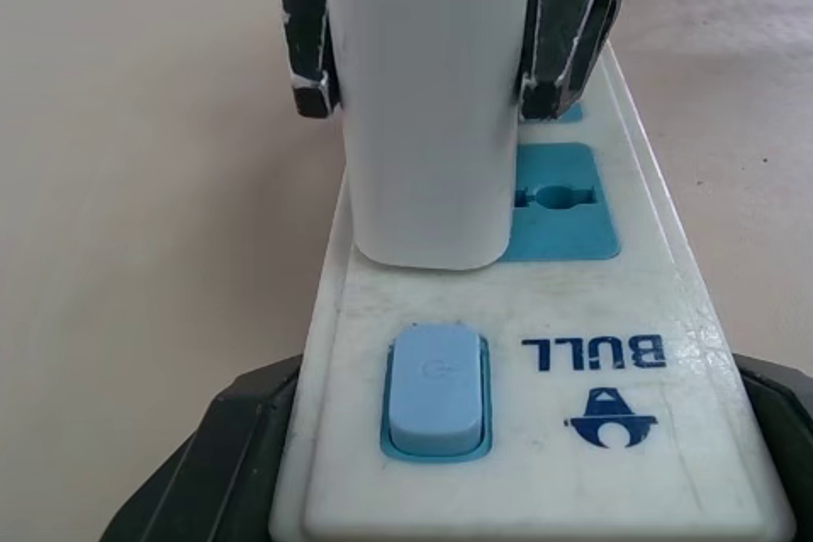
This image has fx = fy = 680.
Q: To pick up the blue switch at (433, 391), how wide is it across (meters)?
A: approximately 0.012 meters
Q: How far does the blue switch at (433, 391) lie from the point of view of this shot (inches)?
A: approximately 3.2 inches
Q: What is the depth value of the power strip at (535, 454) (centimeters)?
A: approximately 7.9 centimeters
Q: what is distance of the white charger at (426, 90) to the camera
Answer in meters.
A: approximately 0.079 meters
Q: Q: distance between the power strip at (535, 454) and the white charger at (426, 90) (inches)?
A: approximately 1.8 inches
